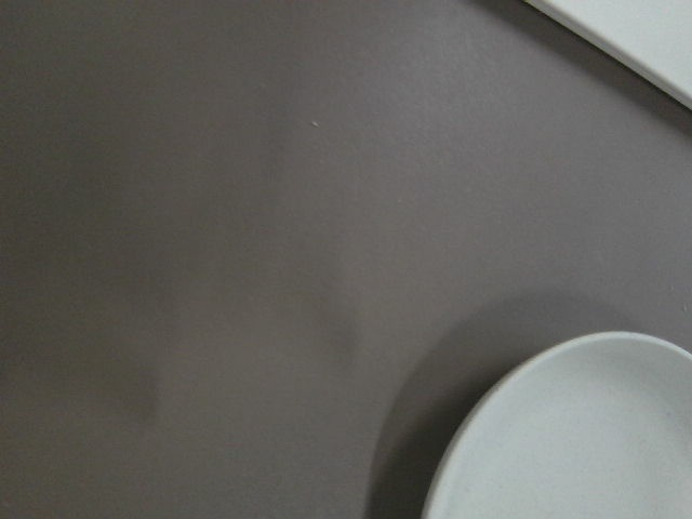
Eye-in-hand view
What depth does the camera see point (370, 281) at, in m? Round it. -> Along the camera's viewing axis, point (370, 281) is 0.22 m out.
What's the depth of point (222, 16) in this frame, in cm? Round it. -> The z-distance from the camera to point (222, 16) is 20 cm.
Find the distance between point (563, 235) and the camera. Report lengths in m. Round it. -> Relative to the camera, point (563, 235) sits at a depth of 0.25 m.
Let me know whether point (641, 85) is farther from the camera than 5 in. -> Yep.
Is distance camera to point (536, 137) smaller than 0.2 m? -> Nope.
